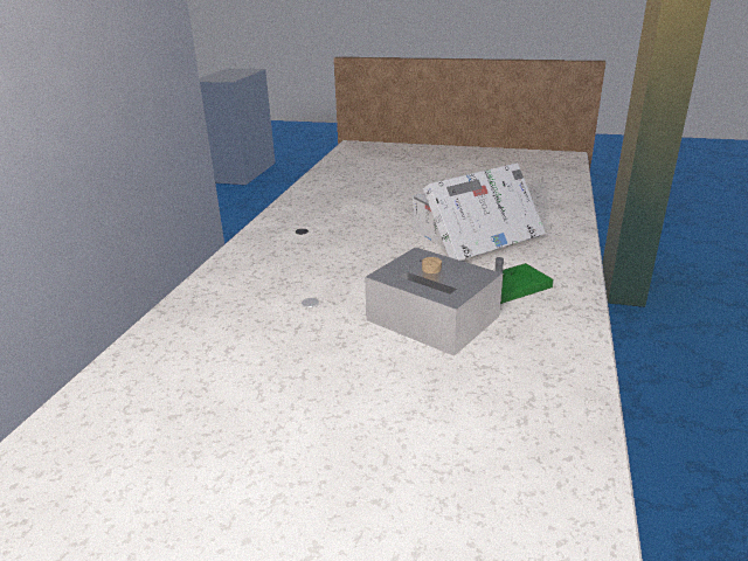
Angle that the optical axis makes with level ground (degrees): 28°
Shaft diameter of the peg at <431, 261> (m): 0.021 meters
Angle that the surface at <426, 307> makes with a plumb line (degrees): 0°
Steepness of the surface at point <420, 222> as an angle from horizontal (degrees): 90°
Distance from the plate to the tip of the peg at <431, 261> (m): 0.009 meters
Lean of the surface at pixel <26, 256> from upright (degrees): 0°
